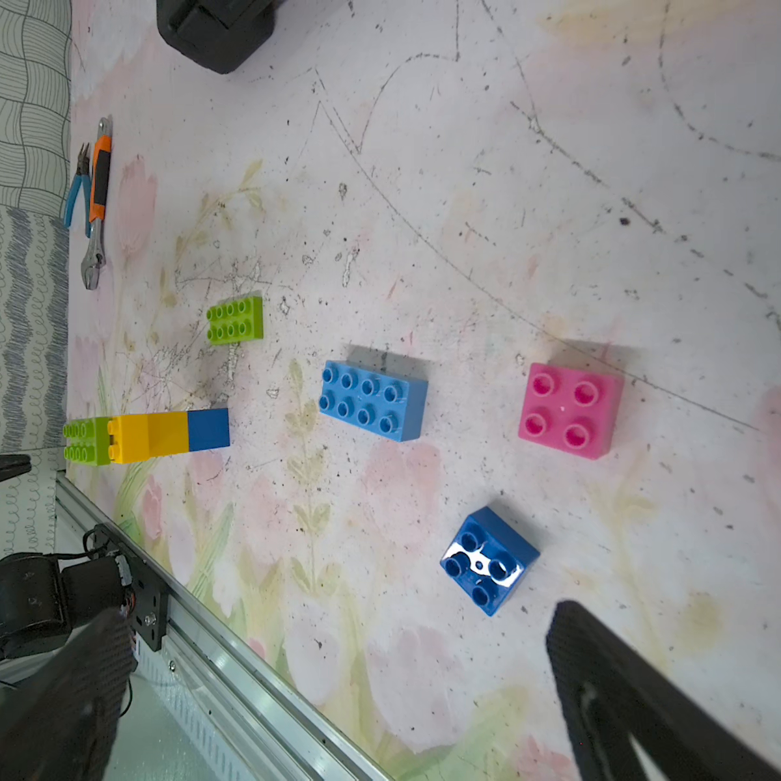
Out of the yellow block near (149, 437) and the pink square near (569, 411), the one positioned farther from the gripper's fingertips is the yellow block.
The answer for where the pink square near (569, 411) is vertically in the image relative to the dark blue square near (491, 561) is up.
Pushing the yellow block near (149, 437) to the dark blue square near (491, 561) moves it, in depth from the camera, closer
The dark blue square near (491, 561) lies, in relation to the yellow block near (149, 437), on the right side of it in the image.
